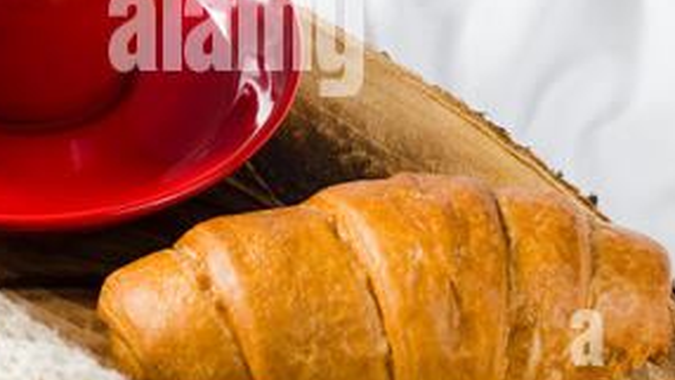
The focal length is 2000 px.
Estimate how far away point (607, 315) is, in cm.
48.1
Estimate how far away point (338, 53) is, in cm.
58.2
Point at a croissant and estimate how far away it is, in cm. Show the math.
Pixel: (392, 293)
Endpoints: (100, 303), (666, 284)
Size in the image = √((666 − 100)² + (303 − 284)²) = 566 px
Real size ≈ 13.5 cm
Depth = focal length × real size ÷ size in the image = 2000 × 13.5 ÷ 566 = 47.7 cm
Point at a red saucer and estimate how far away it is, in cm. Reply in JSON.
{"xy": [43, 164], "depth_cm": 52.3}
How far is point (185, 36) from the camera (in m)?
0.564
